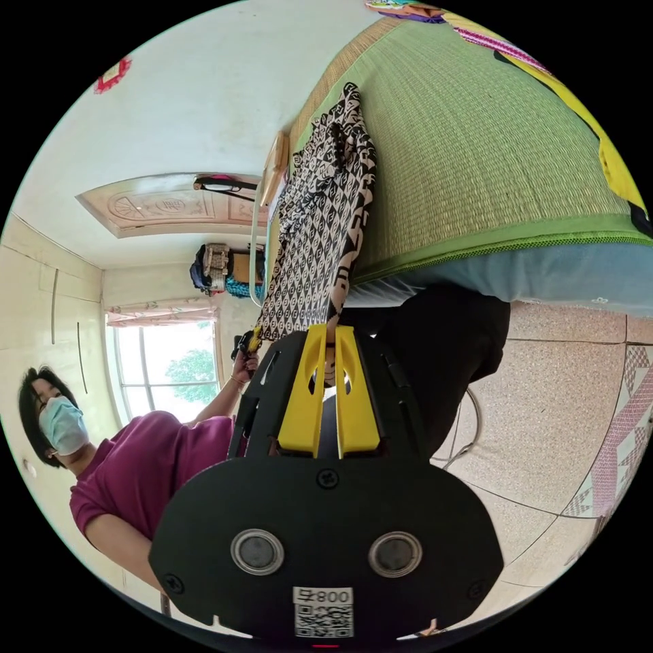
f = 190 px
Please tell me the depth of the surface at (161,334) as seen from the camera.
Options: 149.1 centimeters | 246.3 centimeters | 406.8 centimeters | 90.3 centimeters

246.3 centimeters

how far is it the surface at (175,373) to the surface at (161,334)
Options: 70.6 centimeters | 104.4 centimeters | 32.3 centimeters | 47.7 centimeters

70.6 centimeters

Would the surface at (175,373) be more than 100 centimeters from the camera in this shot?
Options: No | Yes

Yes

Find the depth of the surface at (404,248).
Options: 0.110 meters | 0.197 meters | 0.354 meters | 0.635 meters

0.197 meters

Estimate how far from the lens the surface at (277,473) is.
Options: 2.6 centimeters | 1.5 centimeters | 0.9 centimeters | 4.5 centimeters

4.5 centimeters

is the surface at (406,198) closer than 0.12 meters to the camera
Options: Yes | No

No

